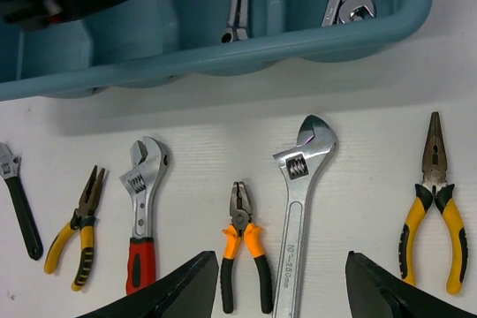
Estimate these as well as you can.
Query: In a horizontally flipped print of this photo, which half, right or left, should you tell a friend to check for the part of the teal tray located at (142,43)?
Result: right
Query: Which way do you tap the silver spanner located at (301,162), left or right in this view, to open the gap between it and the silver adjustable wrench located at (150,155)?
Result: right
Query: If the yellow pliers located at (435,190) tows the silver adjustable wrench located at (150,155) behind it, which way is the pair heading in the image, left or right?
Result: right
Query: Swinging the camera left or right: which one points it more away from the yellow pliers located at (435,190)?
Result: left
